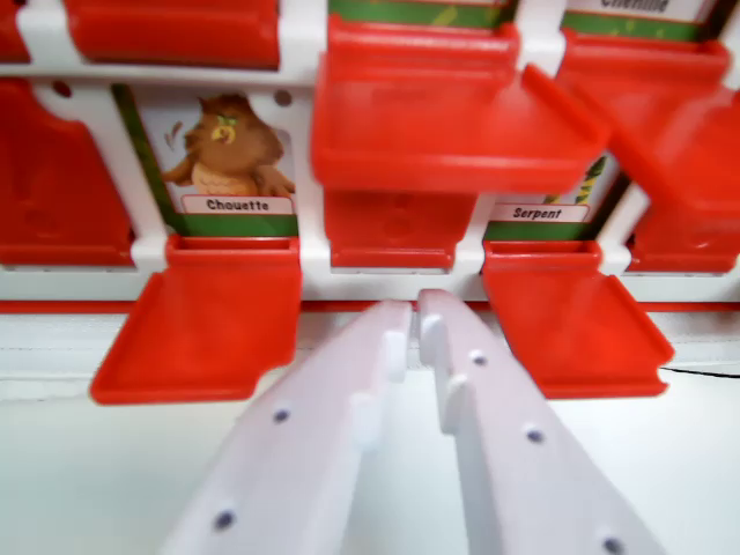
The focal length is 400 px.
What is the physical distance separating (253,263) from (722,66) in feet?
0.273

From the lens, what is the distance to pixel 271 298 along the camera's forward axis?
74 mm

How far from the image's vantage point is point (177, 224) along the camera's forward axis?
0.084m

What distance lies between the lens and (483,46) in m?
0.055

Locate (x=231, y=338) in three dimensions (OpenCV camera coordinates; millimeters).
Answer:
(-23, 13, 67)

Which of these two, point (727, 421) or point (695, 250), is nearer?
point (695, 250)

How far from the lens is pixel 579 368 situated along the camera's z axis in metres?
0.067

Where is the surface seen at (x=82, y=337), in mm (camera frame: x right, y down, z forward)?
(-69, 18, 96)

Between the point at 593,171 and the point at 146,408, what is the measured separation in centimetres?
12.6

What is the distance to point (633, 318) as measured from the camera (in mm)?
75

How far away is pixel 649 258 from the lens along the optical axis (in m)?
0.086

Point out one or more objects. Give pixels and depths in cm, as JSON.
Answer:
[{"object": "serpent card", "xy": [538, 212], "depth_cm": 8.5}, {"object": "chouette card", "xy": [226, 156], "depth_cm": 7.3}]

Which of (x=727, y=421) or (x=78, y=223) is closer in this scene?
(x=78, y=223)

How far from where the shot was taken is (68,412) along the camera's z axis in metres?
0.110

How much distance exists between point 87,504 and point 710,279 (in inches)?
6.76

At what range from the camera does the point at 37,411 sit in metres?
0.110

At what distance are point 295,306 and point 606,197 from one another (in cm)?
6.7
